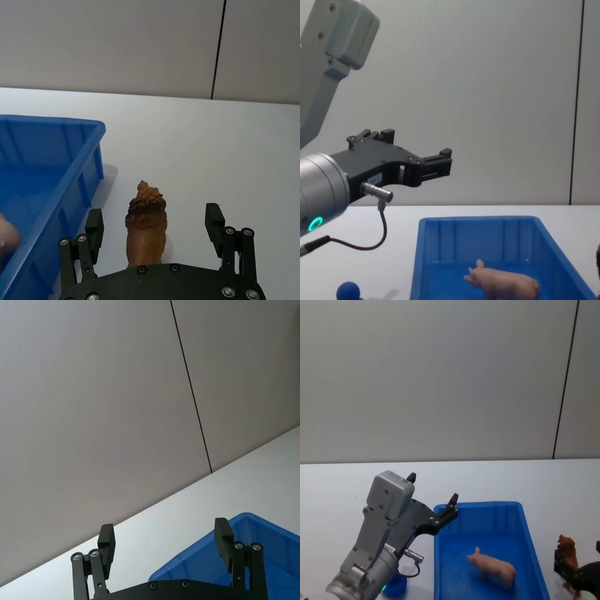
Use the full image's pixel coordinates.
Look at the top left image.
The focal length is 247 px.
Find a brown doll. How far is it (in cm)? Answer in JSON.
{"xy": [145, 233], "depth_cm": 18.2}
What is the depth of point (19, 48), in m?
0.528
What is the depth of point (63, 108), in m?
0.483
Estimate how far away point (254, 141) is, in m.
0.385
